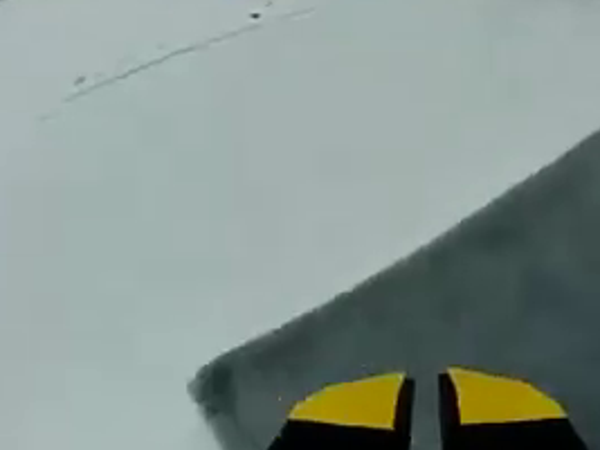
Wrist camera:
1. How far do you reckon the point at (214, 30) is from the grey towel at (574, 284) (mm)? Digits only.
420
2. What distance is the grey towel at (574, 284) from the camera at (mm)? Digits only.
212
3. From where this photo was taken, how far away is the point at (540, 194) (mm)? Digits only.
255
